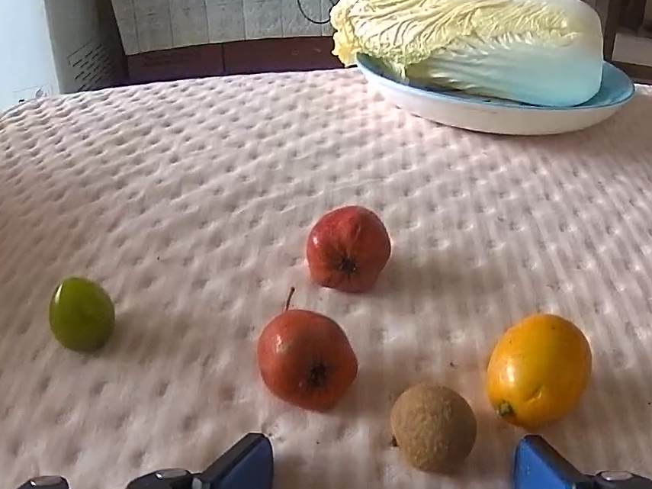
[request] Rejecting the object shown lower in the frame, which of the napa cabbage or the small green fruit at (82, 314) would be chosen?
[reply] The napa cabbage
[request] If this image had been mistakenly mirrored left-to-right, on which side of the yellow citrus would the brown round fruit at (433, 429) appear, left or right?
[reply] Right
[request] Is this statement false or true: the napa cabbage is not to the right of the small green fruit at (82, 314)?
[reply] False
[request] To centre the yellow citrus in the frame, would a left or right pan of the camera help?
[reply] Right
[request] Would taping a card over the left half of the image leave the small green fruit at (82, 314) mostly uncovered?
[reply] No
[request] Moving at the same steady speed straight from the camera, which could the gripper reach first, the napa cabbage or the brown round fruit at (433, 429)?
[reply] The brown round fruit
